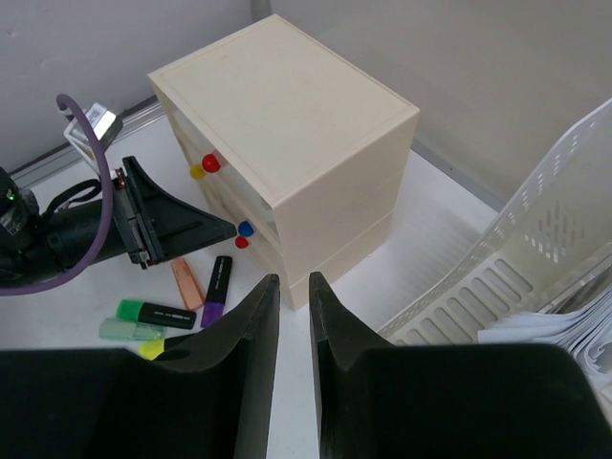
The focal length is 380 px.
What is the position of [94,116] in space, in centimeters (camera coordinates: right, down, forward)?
(-19.1, -10.4, 33.5)

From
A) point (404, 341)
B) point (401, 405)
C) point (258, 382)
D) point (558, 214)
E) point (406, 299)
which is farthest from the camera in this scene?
point (406, 299)

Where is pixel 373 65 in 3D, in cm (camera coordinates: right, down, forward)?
(11.1, -28.2, 63.8)

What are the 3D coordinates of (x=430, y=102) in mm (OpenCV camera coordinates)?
(190, -201, 583)

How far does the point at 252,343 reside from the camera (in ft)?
0.26

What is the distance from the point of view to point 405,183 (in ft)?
1.98

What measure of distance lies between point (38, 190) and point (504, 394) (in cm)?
76.8

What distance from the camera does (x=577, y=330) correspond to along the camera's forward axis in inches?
8.54

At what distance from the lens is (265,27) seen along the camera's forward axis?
1.406ft

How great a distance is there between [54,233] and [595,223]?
507 millimetres

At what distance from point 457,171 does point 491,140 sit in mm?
93

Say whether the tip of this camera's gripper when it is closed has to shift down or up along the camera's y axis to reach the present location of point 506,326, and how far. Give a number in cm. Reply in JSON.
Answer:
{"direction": "down", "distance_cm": 4.0}

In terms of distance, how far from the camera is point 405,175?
0.61 metres

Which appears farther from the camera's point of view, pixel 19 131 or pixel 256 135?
pixel 19 131

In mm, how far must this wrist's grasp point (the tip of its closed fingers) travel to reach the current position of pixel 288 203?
161

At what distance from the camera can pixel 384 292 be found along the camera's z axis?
0.51m

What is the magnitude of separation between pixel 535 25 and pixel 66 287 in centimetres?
67.2

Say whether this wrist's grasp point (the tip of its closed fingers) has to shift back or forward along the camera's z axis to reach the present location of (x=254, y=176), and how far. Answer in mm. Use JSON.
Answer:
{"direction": "forward", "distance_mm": 163}

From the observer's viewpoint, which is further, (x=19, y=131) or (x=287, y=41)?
(x=19, y=131)

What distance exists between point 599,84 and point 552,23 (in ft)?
0.26

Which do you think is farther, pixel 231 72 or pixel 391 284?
pixel 391 284

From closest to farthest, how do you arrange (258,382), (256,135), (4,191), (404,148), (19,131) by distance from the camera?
(258,382)
(4,191)
(256,135)
(404,148)
(19,131)

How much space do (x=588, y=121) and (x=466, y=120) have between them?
262 mm

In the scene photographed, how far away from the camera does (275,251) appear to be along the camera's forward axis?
1.244 ft

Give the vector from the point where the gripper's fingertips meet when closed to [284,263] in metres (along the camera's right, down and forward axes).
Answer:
(-0.018, 0.012, 0.230)

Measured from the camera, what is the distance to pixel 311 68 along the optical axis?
1.259ft

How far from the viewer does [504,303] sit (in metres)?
0.49
